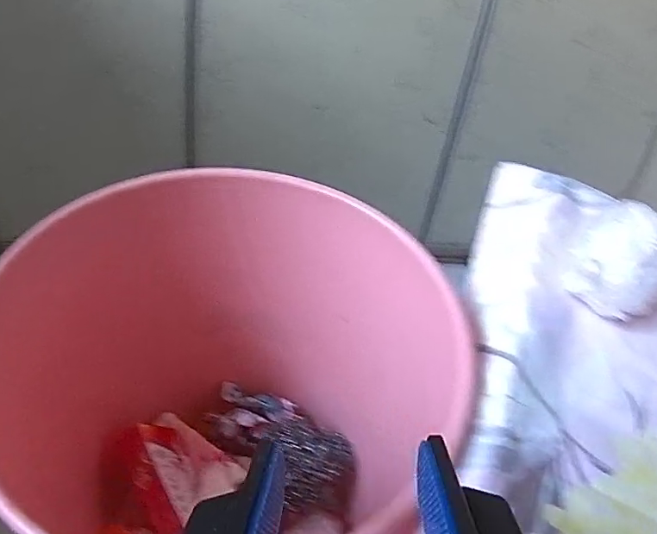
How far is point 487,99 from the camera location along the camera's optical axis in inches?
29.80

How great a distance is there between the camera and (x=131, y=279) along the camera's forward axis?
29.5 cm

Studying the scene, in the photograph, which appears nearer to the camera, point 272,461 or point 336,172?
point 272,461

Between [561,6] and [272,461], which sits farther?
[561,6]

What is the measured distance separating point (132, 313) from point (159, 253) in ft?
0.137

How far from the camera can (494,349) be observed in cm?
22.3

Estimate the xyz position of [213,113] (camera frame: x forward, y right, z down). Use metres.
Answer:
(0.731, -0.165, -0.222)

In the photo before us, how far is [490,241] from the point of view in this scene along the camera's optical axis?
0.298 metres

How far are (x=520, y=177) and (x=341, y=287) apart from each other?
14.4 centimetres

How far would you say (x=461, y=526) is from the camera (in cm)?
8.0

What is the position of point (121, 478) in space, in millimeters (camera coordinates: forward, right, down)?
(315, -140, 137)

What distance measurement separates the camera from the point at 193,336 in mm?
344

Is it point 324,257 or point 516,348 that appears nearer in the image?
point 516,348

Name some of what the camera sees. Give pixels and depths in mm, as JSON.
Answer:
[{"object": "red wrapper", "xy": [160, 476], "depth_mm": 305}, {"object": "pink bin", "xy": [221, 338], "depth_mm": 354}, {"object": "grey metallic wad", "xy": [309, 455], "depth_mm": 336}]

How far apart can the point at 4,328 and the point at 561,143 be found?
0.845 metres

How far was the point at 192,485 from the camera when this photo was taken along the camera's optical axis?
0.317 m

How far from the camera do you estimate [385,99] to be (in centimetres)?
74.5

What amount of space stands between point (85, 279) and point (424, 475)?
22.7cm
